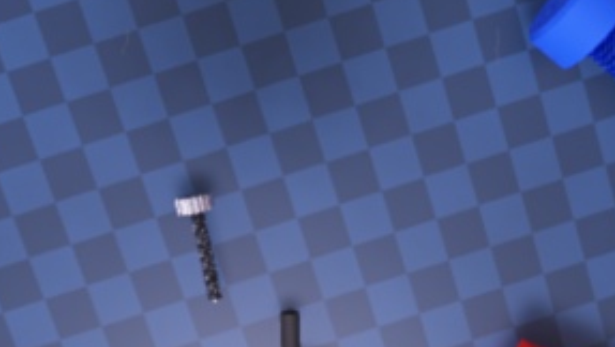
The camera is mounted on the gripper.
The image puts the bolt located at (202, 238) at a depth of 301 millimeters.
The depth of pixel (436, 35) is 304 millimeters.
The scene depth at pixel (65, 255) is 308 millimeters.
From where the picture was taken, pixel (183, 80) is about 303 millimeters away.
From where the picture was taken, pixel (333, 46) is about 303 millimeters away.
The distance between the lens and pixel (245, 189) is 307 millimeters.
